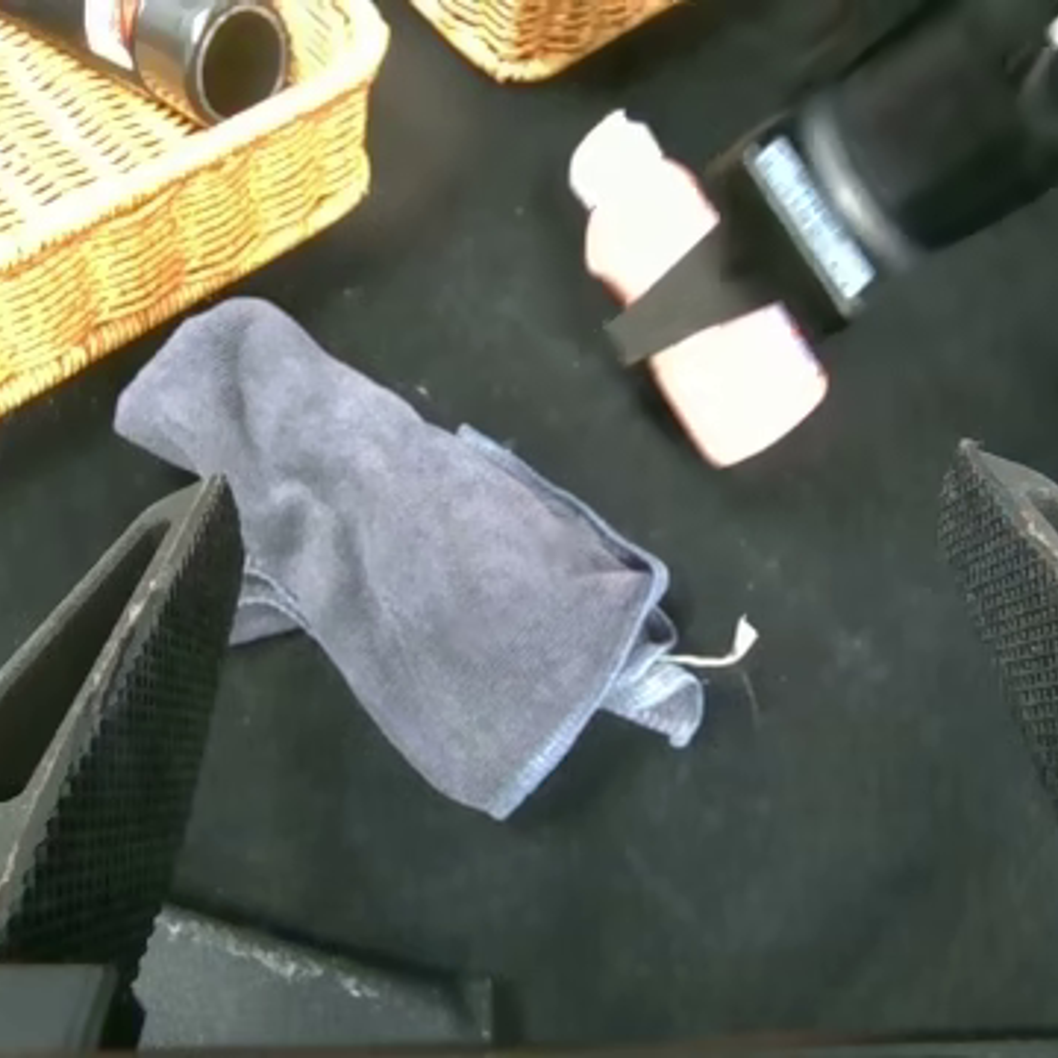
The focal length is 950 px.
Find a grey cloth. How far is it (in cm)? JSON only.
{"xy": [468, 592], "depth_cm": 25.9}
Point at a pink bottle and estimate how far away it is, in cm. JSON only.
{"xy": [745, 377], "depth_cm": 30.4}
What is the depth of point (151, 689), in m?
0.094
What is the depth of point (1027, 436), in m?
0.375
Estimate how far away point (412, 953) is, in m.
0.261
